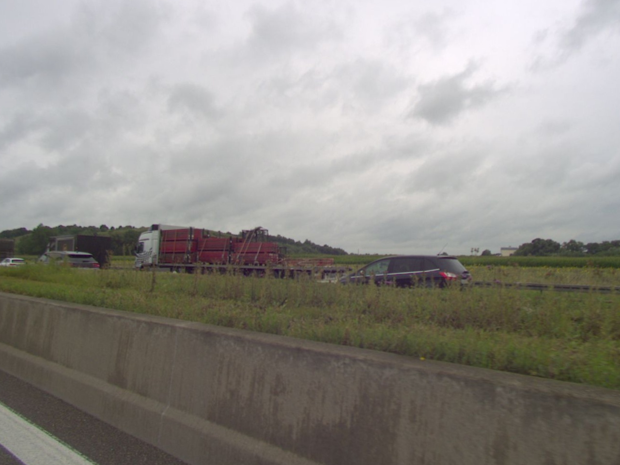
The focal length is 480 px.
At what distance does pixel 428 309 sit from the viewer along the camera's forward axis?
15.9 ft

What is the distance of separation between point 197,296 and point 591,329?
4682 millimetres

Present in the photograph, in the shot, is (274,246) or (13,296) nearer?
(13,296)

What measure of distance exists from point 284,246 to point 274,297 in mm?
17679

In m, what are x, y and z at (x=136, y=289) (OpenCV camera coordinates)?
(-2.70, 0.87, 7.58)

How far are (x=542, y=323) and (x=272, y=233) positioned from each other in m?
22.4

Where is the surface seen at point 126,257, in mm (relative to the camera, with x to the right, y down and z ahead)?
(-3099, 411, 8266)

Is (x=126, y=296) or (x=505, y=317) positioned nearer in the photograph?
(x=505, y=317)

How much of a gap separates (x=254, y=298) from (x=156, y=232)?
86.5 ft

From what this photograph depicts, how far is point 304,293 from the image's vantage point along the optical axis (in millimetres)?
6329

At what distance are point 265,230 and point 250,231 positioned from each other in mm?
1304

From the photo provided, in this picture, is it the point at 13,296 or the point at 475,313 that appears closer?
the point at 475,313

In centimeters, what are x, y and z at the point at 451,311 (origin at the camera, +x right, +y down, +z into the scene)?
(135, 73, 454)

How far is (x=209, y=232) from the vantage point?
28.6 meters

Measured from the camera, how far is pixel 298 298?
19.7 ft

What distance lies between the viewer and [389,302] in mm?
4956

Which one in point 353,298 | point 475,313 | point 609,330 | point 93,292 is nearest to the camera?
point 609,330

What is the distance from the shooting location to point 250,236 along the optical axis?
26.0 meters

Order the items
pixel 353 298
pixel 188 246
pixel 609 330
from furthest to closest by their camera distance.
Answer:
pixel 188 246 > pixel 353 298 > pixel 609 330

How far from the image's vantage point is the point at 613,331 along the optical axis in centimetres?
342

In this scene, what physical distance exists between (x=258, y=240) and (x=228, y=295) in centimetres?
1910

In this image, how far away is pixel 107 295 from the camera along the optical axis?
697 cm

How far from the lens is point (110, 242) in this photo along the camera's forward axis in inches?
1159
